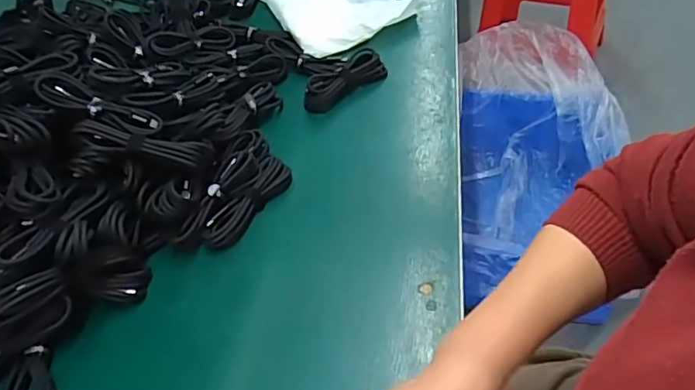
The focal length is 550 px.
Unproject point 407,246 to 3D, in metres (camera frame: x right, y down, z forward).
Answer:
(0.053, 0.045, 0.482)

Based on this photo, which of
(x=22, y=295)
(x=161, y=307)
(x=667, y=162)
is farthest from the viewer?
(x=161, y=307)

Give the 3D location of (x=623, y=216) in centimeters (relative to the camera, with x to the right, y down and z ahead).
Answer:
(19.5, 1.5, 38.0)

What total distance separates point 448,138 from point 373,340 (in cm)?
24.5

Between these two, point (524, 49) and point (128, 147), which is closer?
point (128, 147)

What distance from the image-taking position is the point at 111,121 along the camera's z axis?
0.495 m

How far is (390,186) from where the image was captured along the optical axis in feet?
1.760

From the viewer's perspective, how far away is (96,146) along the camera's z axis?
468 mm

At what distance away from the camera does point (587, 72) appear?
1410mm

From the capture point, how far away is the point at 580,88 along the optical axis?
4.620 feet

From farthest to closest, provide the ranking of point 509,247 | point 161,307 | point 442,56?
point 509,247
point 442,56
point 161,307

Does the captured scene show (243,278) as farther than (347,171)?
No

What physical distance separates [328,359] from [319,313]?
4.1cm

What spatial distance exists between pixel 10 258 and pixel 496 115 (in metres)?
1.306

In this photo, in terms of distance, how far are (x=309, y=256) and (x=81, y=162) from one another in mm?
208

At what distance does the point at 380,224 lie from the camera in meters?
0.509

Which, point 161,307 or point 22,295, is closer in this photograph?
point 22,295

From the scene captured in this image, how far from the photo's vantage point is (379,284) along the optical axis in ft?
1.515

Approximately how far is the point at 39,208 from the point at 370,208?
0.276m

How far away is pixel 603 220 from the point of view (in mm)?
385

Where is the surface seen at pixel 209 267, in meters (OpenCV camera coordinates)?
(-0.123, 0.064, 0.495)

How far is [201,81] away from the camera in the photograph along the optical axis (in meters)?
0.589

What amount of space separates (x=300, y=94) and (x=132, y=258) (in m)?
0.285
